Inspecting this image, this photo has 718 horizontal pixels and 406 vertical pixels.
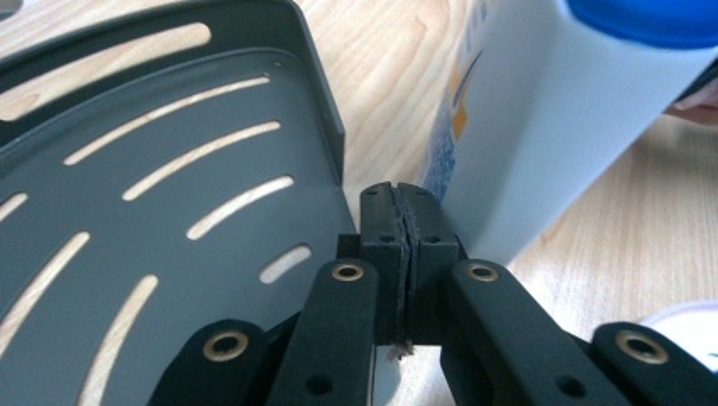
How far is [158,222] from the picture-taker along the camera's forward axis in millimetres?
171

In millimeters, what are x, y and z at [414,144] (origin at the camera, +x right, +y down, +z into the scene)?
(31, -34, 212)

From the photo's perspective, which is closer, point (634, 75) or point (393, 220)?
point (634, 75)

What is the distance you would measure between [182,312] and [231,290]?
20 millimetres

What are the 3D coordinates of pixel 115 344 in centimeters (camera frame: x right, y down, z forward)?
(-9.4, 5.5, 14.1)

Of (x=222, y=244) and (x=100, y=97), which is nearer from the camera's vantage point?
(x=222, y=244)

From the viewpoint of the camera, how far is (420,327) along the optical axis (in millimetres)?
82

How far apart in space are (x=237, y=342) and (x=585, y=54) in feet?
0.257

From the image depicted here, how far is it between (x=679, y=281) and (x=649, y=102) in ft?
0.518

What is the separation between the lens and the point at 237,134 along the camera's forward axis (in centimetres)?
20.5

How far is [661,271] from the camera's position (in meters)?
0.178

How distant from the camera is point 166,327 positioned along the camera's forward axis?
14.6 centimetres

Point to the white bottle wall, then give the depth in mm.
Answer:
(542, 142), 79 mm

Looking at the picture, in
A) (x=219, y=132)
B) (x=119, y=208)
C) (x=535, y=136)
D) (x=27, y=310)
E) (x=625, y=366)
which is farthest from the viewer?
(x=219, y=132)

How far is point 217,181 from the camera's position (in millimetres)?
186

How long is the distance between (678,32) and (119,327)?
187mm

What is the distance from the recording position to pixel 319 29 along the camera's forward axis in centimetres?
26.7

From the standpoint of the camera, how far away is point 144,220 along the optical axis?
0.171 m
